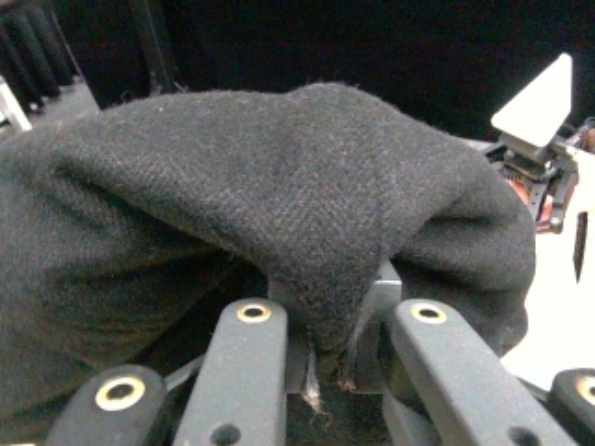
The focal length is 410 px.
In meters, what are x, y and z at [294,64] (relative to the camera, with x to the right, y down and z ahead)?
(-0.012, -0.577, 1.464)

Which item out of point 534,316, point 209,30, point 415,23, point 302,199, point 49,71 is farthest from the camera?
point 49,71

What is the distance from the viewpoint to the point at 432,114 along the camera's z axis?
56.84 inches

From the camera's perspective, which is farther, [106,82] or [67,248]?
[106,82]

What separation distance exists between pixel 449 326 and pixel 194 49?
65.86 inches

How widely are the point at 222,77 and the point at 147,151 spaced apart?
1655mm

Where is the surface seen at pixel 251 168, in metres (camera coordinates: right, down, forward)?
(-0.009, -0.011, 0.078)

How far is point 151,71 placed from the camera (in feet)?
5.07

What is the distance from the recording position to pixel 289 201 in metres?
0.07

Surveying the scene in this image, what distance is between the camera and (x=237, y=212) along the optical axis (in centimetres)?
7.4

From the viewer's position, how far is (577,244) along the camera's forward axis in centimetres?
53.1

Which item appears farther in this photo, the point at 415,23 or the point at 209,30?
the point at 209,30

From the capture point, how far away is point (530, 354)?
1.459 ft

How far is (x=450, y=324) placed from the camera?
7.2cm

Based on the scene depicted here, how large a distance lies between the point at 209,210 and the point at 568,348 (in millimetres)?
505

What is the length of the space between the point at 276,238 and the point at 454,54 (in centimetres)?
137.3

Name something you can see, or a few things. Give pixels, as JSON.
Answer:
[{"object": "cap", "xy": [205, 231]}]

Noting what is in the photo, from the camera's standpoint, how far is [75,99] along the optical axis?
2.19 m
